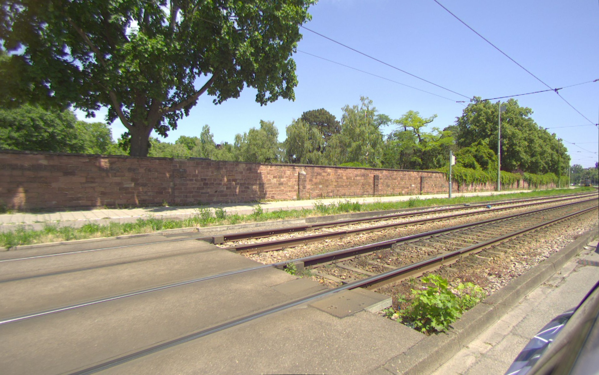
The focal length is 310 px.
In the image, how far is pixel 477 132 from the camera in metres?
60.6

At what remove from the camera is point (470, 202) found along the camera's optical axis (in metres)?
19.5

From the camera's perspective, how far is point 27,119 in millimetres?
37488

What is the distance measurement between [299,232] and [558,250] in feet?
20.2

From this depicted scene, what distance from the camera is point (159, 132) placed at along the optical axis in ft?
60.9

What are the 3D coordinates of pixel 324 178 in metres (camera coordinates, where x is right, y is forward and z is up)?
(1.82, 19.67, 0.31)

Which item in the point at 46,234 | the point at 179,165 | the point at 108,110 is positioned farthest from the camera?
the point at 108,110

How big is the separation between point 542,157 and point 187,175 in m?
78.9

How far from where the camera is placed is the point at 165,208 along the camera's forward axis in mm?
12814

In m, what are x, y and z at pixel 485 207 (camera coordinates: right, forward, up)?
(11.13, 18.11, -1.36)

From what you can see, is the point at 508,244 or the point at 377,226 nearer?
the point at 508,244

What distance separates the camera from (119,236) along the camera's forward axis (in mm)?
7075

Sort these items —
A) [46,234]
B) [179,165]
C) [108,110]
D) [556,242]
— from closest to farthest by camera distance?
1. [46,234]
2. [556,242]
3. [179,165]
4. [108,110]

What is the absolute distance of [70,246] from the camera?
6.30 metres

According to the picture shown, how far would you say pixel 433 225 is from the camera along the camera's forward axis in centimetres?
1051

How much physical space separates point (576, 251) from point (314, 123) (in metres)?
61.2

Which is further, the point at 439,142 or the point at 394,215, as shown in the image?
the point at 439,142

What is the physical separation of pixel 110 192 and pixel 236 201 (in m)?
5.49

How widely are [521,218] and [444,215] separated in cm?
292

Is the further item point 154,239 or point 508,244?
point 508,244

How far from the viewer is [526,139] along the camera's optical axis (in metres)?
52.4

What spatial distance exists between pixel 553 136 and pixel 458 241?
92920 millimetres

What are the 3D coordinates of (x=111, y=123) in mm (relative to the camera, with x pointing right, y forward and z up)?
(-8467, 14246, 2665)
